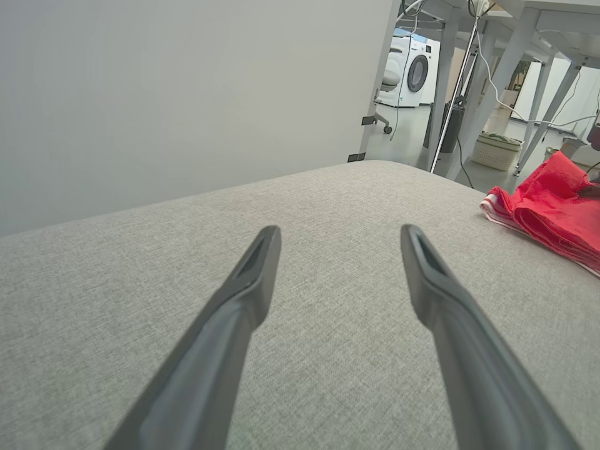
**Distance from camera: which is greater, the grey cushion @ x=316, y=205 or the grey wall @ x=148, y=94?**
The grey wall

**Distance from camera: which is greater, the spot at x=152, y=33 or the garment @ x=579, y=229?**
The spot at x=152, y=33

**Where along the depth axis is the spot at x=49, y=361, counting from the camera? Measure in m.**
0.142 metres

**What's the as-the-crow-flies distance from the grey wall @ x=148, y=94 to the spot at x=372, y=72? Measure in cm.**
46.4 centimetres

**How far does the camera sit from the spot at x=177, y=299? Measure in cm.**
18.2 centimetres

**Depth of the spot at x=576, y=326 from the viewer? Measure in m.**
0.203 metres

